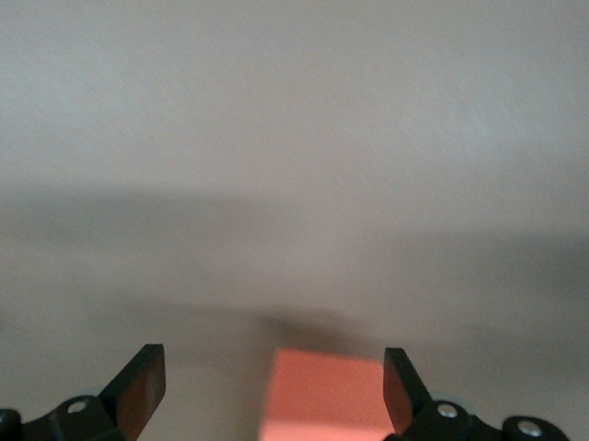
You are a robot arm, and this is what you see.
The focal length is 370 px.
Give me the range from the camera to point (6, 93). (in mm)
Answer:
205 mm
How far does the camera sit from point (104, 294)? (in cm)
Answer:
21.7 cm
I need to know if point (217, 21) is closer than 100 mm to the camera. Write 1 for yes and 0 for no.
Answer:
0
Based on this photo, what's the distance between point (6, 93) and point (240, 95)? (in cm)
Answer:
13.0 cm
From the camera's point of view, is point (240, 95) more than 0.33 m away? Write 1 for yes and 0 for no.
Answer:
0
